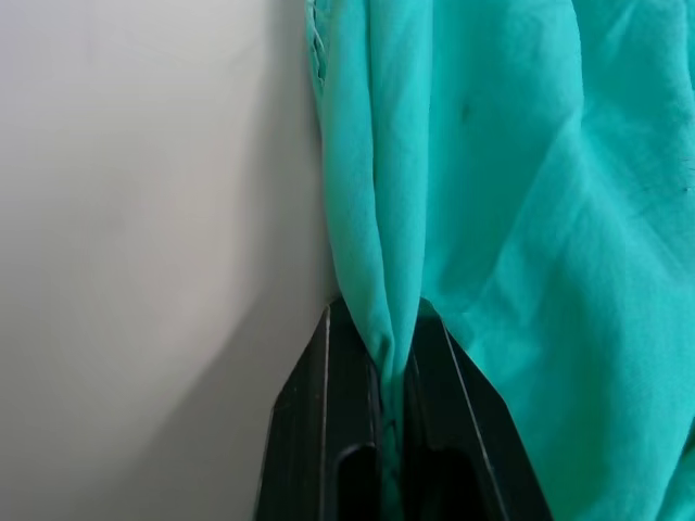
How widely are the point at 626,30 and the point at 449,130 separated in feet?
0.182

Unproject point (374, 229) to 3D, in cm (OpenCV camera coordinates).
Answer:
(0.5, -0.5, 7.3)

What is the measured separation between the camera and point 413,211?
73mm

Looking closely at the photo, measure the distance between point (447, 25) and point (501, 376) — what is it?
0.072 metres

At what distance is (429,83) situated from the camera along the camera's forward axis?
0.262ft

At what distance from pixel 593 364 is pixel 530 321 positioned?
1.4cm

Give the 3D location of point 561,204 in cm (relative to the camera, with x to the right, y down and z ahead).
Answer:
(4.3, -1.1, 8.5)

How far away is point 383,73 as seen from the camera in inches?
3.02

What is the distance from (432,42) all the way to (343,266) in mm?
47

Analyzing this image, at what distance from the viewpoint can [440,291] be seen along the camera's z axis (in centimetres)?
8.6

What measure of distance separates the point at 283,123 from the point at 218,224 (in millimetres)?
25

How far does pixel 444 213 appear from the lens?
3.44 inches

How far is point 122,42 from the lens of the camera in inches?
3.35

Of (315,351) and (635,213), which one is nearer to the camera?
(315,351)

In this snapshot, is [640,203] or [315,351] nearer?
[315,351]

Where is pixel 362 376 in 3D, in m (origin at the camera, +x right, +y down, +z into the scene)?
(0.002, 0.017, 0.062)

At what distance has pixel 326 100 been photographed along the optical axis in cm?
8.0

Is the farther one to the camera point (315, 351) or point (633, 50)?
point (633, 50)

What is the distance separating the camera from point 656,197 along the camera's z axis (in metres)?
0.095

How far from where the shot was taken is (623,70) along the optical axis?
10.1 centimetres

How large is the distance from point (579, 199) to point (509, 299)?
0.081 feet
